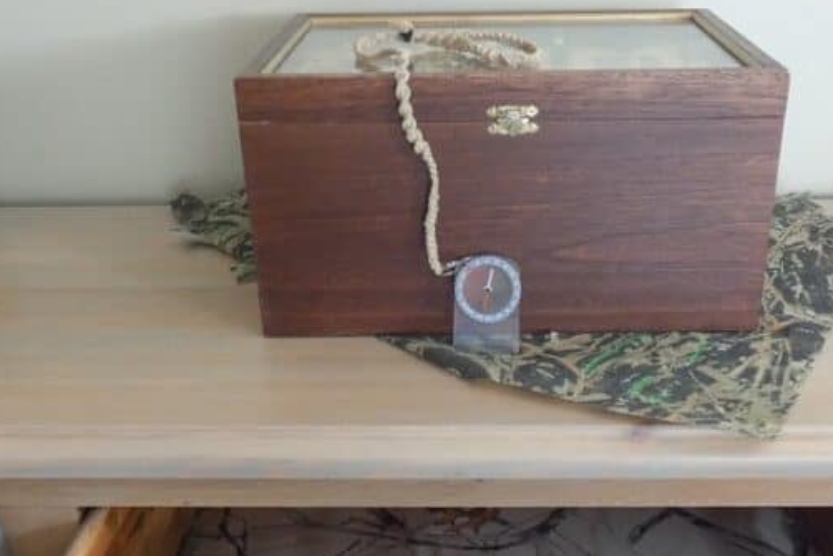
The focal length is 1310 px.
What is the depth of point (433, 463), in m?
0.81
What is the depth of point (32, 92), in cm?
117.9
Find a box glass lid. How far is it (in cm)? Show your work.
Location: (538, 29)
Edge pixels: (269, 58), (765, 58)
Apparent size = 765 - 269 = 496 px
Physical size: about 37.4 cm
Distance = focal length * physical size / apparent size = 1310 * 37.4 / 496 = 98.8 cm
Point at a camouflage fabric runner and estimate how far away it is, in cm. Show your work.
Location: (631, 356)
Edge pixels: (178, 223), (820, 346)
Apparent size = sqrt((820 - 178)^2 + (346 - 223)^2) = 654 px
Physical size: about 44.6 cm
Distance = focal length * physical size / apparent size = 1310 * 44.6 / 654 = 89.3 cm
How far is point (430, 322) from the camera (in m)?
0.93
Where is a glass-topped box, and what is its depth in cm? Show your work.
Location: (511, 168)
Edge pixels: (246, 168), (777, 163)
Apparent size = sqrt((777 - 246)^2 + (168 - 163)^2) = 531 px
Physical size: about 35.8 cm
Distance = focal length * physical size / apparent size = 1310 * 35.8 / 531 = 88.3 cm
